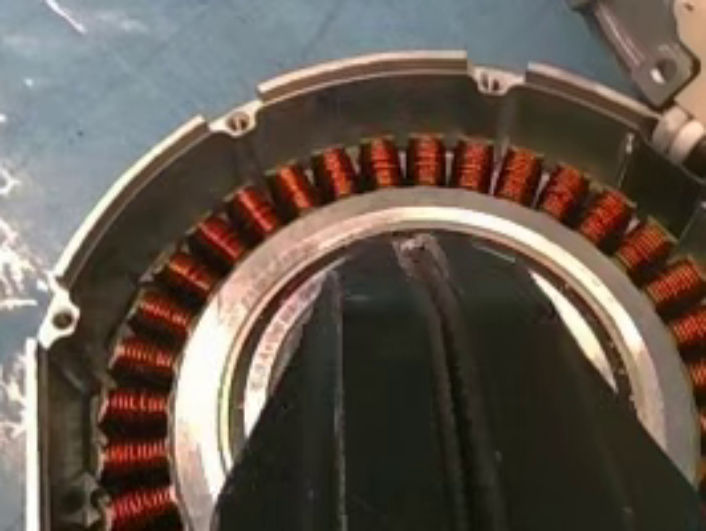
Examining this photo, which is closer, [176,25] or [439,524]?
[439,524]

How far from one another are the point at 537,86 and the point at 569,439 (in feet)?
0.272

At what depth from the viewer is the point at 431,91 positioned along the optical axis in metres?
0.145

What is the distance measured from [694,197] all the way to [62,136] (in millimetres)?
110

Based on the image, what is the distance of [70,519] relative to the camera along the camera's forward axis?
0.407 feet

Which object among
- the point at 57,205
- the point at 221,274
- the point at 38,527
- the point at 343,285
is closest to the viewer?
the point at 343,285

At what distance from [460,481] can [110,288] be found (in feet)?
0.260

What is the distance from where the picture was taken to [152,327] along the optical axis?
0.138 m

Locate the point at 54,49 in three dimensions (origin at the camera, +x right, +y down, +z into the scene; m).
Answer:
(-0.058, -0.042, 0.197)

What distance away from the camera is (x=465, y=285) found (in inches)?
3.47

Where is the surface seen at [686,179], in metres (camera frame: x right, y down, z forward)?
(0.044, -0.011, 0.140)

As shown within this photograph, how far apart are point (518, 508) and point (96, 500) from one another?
7.5 centimetres

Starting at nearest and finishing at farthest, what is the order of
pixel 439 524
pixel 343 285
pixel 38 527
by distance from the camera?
pixel 439 524 < pixel 343 285 < pixel 38 527

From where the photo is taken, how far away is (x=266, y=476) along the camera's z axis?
72 mm

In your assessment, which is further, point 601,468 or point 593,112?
point 593,112

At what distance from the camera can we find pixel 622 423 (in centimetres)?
7.3

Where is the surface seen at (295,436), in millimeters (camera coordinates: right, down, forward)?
(-4, 12, 74)

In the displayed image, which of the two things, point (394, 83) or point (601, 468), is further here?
point (394, 83)

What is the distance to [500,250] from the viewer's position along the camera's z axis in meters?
0.141

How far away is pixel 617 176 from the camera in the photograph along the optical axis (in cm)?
14.6

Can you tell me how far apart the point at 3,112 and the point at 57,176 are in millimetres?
18

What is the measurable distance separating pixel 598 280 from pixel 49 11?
4.82 inches

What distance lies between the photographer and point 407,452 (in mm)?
70
